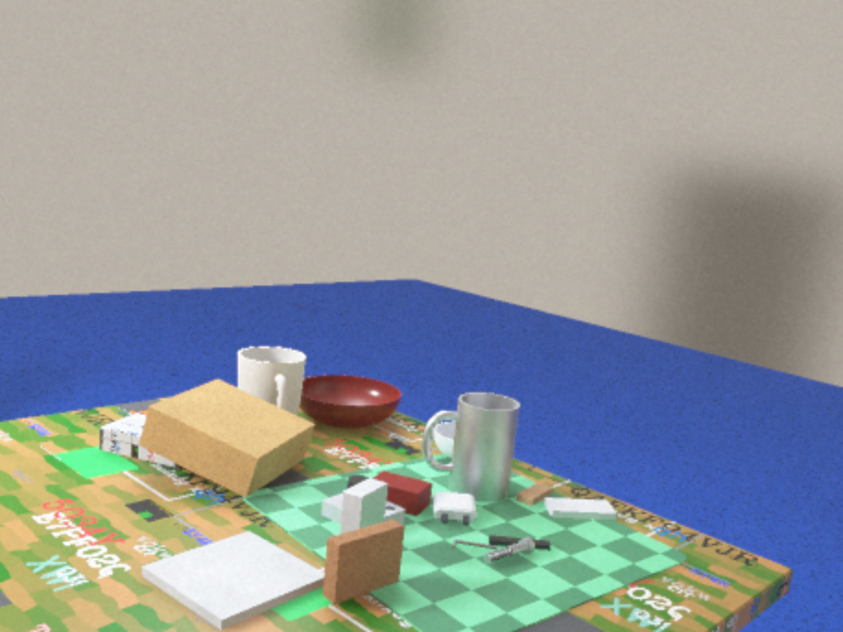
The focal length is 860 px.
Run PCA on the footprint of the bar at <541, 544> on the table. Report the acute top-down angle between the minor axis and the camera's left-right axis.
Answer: 89 degrees
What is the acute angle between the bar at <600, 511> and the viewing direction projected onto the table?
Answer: 84 degrees
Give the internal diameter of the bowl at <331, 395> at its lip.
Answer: 6 inches
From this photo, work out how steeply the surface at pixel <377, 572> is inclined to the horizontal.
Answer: 90 degrees
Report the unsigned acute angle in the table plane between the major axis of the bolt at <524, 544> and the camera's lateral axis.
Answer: 39 degrees
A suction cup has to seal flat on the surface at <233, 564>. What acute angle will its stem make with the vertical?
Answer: 0 degrees
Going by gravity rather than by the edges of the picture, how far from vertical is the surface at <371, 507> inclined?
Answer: 0 degrees
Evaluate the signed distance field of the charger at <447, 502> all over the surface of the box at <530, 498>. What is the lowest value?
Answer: 2 inches
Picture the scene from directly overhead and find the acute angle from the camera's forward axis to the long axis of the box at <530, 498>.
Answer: 35 degrees
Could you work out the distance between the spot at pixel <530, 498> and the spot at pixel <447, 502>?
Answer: 4 inches
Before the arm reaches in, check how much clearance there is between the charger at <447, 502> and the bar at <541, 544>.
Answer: 1 inch
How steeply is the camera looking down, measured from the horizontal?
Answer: 11 degrees
